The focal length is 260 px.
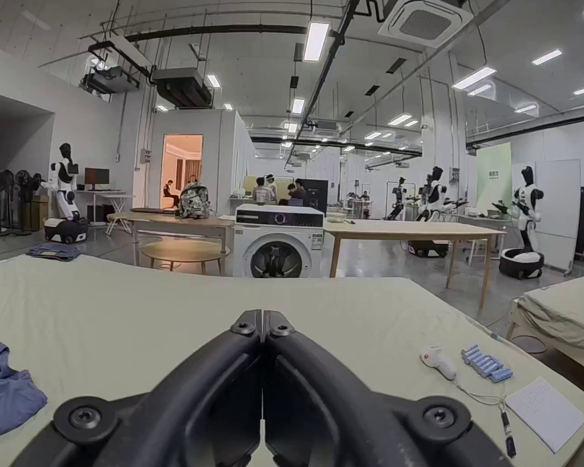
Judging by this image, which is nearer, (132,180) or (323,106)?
(132,180)

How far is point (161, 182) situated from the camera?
6180 mm

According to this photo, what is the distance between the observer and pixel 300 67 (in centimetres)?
715.3

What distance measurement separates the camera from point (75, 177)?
304.8cm

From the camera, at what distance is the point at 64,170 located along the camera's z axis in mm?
2717

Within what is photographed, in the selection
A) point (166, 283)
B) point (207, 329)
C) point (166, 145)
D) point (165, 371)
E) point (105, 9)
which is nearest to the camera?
point (165, 371)

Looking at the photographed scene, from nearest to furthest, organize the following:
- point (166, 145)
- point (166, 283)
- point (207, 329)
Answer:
point (207, 329) < point (166, 283) < point (166, 145)

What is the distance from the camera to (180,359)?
542 mm

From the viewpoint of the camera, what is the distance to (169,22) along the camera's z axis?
423.6cm

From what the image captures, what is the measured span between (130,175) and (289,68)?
597.4 cm

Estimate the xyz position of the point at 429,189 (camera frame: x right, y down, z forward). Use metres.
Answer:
(2.462, -0.705, 4.125)

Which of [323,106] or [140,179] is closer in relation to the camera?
[140,179]

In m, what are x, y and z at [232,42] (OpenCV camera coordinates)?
(-1.577, -5.400, 5.741)

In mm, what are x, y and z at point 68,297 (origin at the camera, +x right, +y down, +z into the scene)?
(-766, 256, 651)

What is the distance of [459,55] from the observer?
201.39 inches

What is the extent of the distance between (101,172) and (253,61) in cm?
560.5

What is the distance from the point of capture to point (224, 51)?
242.81 inches

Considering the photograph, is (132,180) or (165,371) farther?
(132,180)

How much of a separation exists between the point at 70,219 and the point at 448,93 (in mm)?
8946

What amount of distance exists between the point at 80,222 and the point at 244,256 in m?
3.224

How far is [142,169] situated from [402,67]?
8396 millimetres

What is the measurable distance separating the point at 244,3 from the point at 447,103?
5755 millimetres

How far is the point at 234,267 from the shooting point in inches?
67.06
